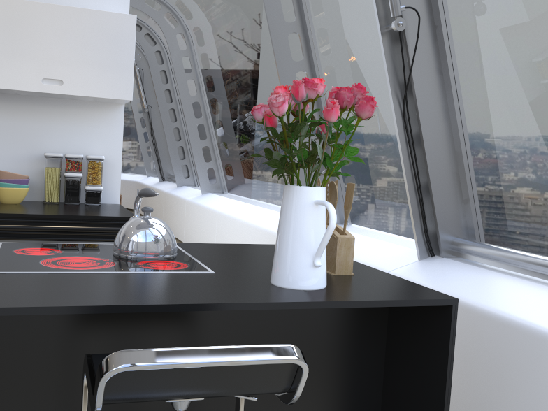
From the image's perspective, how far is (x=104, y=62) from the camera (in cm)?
367

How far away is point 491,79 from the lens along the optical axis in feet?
10.0

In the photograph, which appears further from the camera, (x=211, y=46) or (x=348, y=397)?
(x=211, y=46)

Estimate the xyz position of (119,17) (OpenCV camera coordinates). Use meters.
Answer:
(-0.93, -1.13, 3.68)

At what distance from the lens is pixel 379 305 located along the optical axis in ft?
5.44

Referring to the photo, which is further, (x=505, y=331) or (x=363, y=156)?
(x=363, y=156)

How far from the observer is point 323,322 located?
1.97 metres

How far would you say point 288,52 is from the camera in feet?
15.5

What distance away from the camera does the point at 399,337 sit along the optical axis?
6.52 feet

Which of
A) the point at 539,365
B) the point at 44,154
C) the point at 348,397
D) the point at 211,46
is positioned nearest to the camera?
the point at 348,397

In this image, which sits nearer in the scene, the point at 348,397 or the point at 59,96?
the point at 348,397

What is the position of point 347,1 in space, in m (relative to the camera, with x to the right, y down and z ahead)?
(0.49, -1.36, 4.13)

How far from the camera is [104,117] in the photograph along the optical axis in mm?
4029

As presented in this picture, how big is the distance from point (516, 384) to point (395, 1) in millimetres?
1901

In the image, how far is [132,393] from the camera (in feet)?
3.76

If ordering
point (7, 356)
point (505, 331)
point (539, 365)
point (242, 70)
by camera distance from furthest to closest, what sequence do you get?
point (242, 70) → point (505, 331) → point (539, 365) → point (7, 356)

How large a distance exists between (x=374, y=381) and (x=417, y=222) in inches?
62.0

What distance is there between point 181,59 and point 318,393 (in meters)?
6.57

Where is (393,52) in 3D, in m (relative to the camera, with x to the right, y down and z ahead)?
(0.64, -0.82, 3.33)

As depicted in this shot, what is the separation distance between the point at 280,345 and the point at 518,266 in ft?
7.07

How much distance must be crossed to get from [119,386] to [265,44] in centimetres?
487

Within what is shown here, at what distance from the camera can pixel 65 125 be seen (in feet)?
12.9

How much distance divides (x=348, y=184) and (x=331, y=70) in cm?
271
